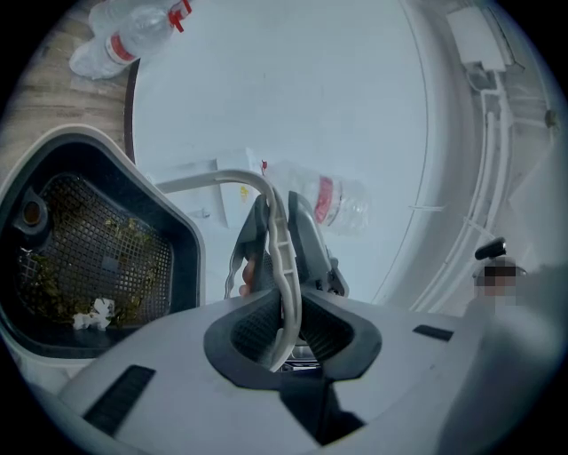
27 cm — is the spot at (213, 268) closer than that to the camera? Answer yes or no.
No
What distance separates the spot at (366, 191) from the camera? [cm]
45.6 cm
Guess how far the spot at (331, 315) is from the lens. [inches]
2.6 in
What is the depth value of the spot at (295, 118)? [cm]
38.5 cm
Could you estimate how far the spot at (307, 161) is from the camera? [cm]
42.5 cm
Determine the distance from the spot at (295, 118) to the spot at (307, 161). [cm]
15.7 cm
